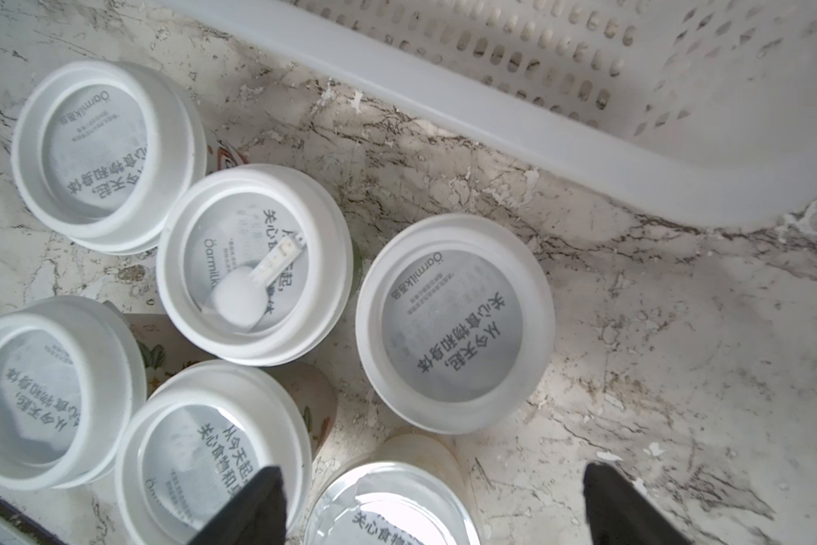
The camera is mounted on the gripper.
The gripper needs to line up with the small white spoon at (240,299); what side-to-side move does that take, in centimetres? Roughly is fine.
Estimate: 7 cm to the left.
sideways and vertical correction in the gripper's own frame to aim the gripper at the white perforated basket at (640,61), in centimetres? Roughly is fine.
The gripper should go 10 cm to the right and 9 cm up.
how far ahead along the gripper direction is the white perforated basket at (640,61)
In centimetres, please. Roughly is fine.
Roughly 15 cm.
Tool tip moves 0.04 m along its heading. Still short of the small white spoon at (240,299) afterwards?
Yes
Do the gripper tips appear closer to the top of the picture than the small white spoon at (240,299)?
No.
